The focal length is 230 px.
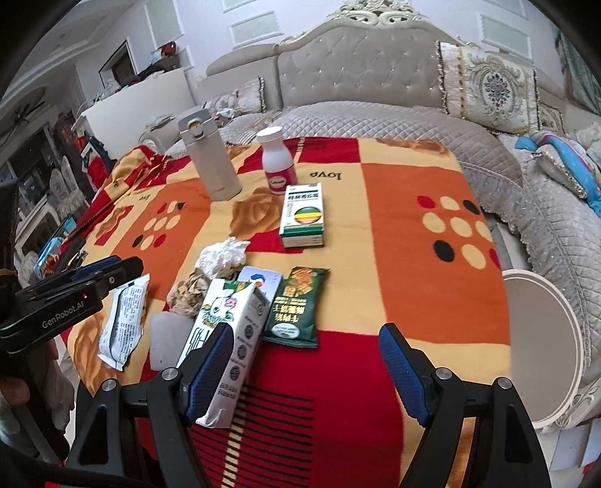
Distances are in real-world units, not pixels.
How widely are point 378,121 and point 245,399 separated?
1.12 metres

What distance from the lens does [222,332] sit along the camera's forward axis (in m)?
0.11

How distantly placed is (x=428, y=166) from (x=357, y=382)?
0.39 meters

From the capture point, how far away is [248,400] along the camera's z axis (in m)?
0.17

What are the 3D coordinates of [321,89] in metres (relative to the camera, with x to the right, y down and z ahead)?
(0.123, -1.184, 1.214)

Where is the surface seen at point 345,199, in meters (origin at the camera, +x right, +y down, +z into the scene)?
(0.063, -0.100, 0.330)

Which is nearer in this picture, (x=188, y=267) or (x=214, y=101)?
(x=188, y=267)

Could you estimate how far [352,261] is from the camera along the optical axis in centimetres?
25.3

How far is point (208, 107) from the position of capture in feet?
4.89

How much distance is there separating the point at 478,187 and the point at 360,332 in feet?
3.47

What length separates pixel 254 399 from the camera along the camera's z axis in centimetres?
17.5

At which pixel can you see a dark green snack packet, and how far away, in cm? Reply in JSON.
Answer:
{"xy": [295, 306], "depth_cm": 20.5}

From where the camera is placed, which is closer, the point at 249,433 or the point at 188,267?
the point at 249,433

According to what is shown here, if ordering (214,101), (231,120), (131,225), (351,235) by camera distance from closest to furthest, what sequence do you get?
(351,235), (131,225), (231,120), (214,101)

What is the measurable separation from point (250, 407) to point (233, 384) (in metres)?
0.04

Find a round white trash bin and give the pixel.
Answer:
(541,345)

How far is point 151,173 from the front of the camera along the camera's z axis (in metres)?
0.64

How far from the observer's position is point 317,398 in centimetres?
16.8

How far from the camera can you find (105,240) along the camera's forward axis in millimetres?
437
